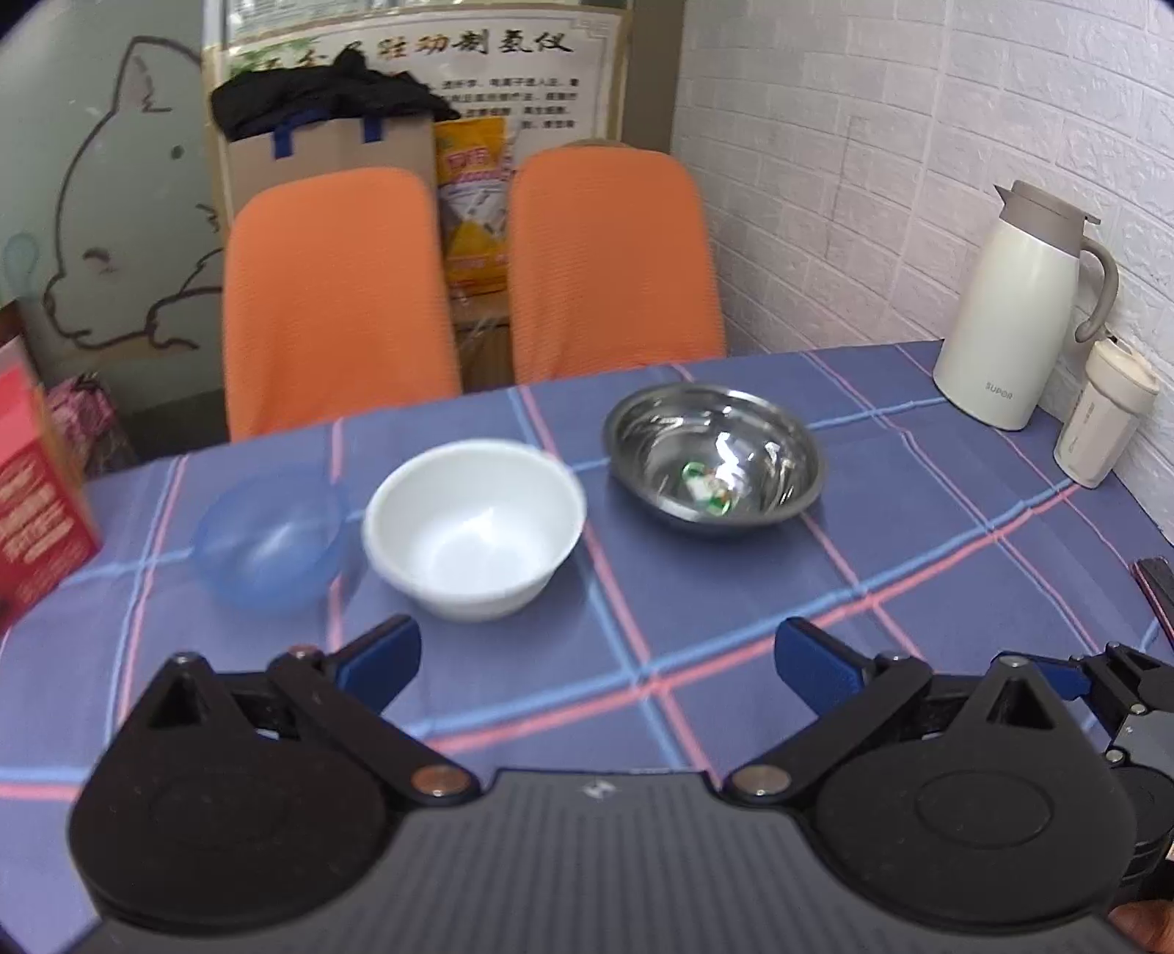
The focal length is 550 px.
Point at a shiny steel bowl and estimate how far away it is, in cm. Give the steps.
Position in the image: (715, 459)
Endpoints: (605, 444), (825, 475)
Span in pixels = √((825 − 605)² + (475 − 444)²) = 222 px
Physical span ≈ 13.6 cm
Depth = focal length × physical span / span in pixels = 550 × 13.6 / 222 = 33.7 cm
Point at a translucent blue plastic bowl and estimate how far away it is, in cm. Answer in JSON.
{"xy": [266, 548], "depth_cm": 29.6}
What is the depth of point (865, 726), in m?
0.071
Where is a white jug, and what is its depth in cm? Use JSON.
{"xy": [1004, 343], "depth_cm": 41.9}
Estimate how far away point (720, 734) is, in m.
0.235
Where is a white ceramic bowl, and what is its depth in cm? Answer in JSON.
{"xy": [475, 525], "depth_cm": 31.6}
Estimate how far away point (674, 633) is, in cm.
27.9
